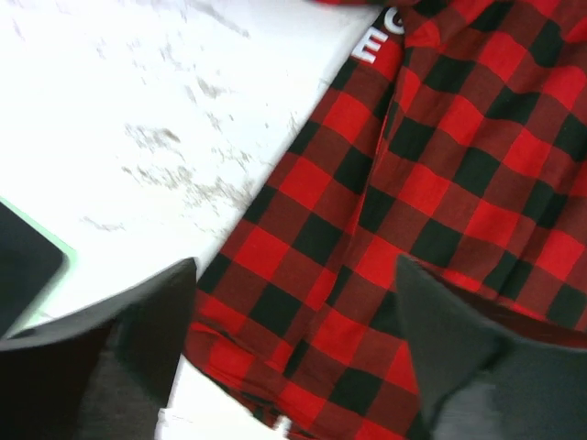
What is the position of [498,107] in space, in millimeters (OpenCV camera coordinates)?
(205, -117, 365)

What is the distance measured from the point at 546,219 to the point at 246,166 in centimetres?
30.0

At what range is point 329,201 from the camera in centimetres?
35.3

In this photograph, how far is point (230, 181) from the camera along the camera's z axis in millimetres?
362

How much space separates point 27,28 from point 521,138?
533 mm

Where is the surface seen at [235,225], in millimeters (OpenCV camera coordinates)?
(-62, 4, 354)

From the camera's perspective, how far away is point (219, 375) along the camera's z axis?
0.335m

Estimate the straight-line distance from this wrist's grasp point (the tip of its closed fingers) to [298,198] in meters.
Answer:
0.204

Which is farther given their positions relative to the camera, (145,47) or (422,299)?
(145,47)

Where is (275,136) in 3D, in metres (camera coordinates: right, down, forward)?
(-0.024, -0.087, 0.368)

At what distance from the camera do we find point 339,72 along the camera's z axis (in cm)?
36.1

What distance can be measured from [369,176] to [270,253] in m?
0.120

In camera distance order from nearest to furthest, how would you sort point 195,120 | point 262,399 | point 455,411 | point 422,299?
point 455,411, point 422,299, point 262,399, point 195,120

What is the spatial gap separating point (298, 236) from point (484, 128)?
0.217 m

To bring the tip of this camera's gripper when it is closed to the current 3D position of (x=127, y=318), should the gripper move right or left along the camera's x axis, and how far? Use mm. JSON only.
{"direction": "left", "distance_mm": 41}

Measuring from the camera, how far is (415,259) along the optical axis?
0.350m

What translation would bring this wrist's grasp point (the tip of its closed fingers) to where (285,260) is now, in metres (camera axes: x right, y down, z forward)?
(-0.011, 0.019, 0.196)

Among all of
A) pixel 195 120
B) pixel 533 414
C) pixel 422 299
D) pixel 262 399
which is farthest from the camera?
pixel 195 120

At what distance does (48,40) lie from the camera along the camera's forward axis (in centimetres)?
38.5

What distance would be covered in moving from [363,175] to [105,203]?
10.30 inches

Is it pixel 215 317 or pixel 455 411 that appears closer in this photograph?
pixel 455 411

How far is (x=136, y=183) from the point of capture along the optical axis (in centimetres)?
36.3

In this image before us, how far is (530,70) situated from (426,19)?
123 mm

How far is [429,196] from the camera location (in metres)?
0.350

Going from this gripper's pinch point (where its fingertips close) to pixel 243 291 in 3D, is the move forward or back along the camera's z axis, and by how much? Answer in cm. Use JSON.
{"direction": "forward", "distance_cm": 19.2}

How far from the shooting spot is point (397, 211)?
1.146 ft

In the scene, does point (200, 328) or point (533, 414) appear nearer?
point (533, 414)
